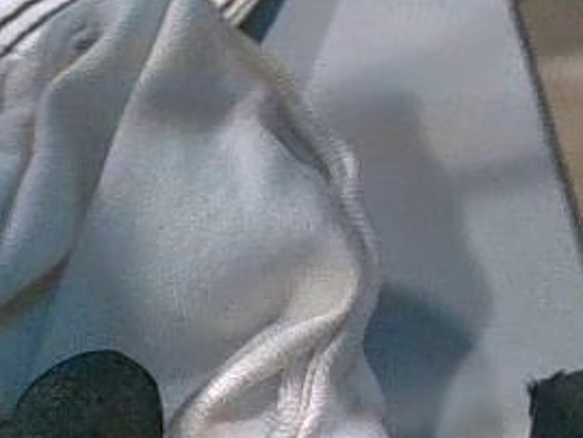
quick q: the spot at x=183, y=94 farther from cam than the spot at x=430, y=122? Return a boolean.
false
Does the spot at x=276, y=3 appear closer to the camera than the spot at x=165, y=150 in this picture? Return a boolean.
false
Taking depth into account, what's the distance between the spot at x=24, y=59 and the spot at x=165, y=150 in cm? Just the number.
2.7
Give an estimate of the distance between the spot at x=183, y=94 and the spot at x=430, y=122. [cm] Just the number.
4.8
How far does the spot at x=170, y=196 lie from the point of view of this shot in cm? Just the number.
11.6
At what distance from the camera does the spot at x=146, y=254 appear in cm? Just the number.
11.1
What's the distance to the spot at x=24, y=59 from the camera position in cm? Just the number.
12.9
